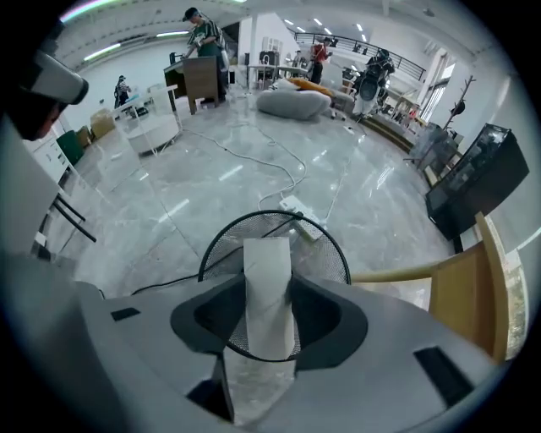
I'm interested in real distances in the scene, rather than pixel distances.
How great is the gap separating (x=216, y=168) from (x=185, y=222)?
367mm

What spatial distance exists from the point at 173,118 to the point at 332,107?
7.767 feet

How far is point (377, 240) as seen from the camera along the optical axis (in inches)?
20.41

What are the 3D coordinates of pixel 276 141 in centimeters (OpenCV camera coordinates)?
(5.2, -56.2, 93.5)

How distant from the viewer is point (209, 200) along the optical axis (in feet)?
1.830

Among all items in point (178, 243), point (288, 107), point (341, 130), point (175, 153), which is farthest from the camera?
point (341, 130)

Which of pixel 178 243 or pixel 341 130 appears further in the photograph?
pixel 341 130

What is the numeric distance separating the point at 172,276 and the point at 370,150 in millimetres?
1953

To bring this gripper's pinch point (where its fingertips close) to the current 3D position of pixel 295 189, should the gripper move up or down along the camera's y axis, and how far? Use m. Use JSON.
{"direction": "up", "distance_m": 0.169}

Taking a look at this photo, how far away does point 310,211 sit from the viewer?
580 millimetres

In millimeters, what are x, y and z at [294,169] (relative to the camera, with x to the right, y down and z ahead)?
(147, -259, 743)

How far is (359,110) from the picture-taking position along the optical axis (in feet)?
6.145

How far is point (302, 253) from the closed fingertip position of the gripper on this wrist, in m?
0.394

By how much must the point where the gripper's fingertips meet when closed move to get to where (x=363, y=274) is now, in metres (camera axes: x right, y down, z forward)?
(0.312, 0.150, 0.228)

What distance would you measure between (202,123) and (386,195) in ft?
6.009

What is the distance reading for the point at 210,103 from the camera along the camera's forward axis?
1.556 meters

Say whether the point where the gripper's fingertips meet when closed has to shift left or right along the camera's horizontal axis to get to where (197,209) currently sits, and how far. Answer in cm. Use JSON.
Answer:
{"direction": "left", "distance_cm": 32.0}

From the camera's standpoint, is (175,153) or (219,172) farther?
(175,153)

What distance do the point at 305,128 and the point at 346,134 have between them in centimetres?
56.3

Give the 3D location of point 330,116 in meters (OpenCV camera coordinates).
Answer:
(0.974, -1.563, 1.668)

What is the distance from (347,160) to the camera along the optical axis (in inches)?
35.72

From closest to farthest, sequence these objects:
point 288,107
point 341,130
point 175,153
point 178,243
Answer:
point 178,243, point 175,153, point 288,107, point 341,130

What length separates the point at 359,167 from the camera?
0.872 m

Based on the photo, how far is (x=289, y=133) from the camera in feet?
3.485

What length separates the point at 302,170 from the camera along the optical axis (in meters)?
0.747

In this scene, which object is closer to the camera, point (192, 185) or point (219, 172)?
point (192, 185)

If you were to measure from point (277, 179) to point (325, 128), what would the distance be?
1.167 metres
